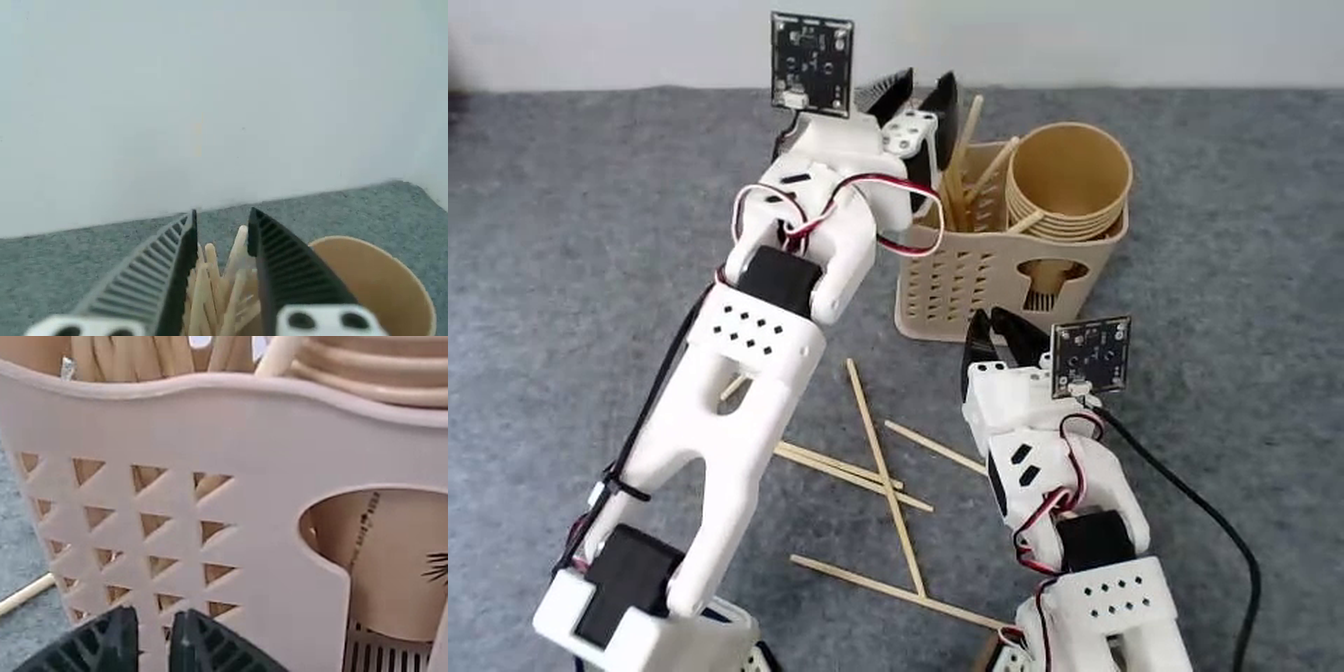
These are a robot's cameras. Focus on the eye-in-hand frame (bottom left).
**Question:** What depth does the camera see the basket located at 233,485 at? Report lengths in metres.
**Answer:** 0.155 m

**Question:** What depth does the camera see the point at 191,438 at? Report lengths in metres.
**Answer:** 0.147 m

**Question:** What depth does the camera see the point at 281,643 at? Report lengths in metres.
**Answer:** 0.197 m

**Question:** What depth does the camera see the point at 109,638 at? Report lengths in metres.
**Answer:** 0.114 m

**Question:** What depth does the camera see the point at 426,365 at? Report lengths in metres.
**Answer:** 0.122 m

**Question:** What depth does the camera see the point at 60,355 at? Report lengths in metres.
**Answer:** 0.199 m

